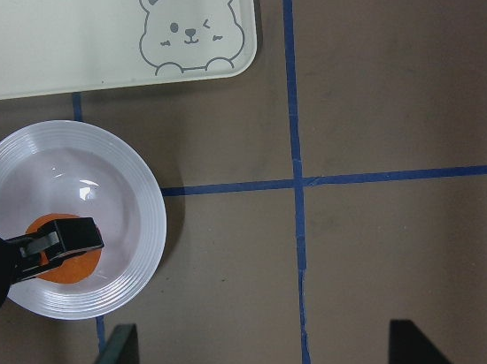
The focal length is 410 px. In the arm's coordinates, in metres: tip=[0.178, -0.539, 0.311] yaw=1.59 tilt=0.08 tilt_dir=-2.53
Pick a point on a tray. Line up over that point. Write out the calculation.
Tray: at (32, 33)
Going straight down, the gripper lands at: (253, 220)
Gap right in the picture: about -0.243 m
Gap up in the picture: about 0.216 m
Picture right, in the arm's axes = (cos(yaw), sin(yaw)) = (cos(1.59), sin(1.59)) = (-0.019, 1.000)
Picture up, in the arm's axes = (-sin(yaw), cos(yaw)) = (-1.000, -0.019)
Move = gap right * picture right + gap up * picture up = -0.243 * (-0.019, 1.000) + 0.216 * (-1.000, -0.019) = (-0.211, -0.247) m
Goal = tip + move = (0.178, -0.539) + (-0.211, -0.247) = (-0.033, -0.786) m
Distance to move = sqrt((-0.211)^2 + (-0.247)^2) = 0.325 m
Lined up before the move (within 0.02 m)? 0.325 >= 0.02, so no
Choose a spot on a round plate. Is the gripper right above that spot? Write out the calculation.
Round plate: at (54, 167)
Going straight down, the gripper lands at: (253, 220)
Gap right in the picture: about -0.222 m
Gap up in the picture: about 0.065 m
Picture right, in the arm's axes = (cos(yaw), sin(yaw)) = (cos(1.59), sin(1.59)) = (-0.019, 1.000)
Picture up, in the arm's axes = (-sin(yaw), cos(yaw)) = (-1.000, -0.019)
Move = gap right * picture right + gap up * picture up = -0.222 * (-0.019, 1.000) + 0.065 * (-1.000, -0.019) = (-0.061, -0.223) m
Goal = tip + move = (0.178, -0.539) + (-0.061, -0.223) = (0.117, -0.762) m
Distance to move = sqrt((-0.061)^2 + (-0.223)^2) = 0.231 m
Lined up (within 0.02 m)? 0.231 >= 0.02, so no
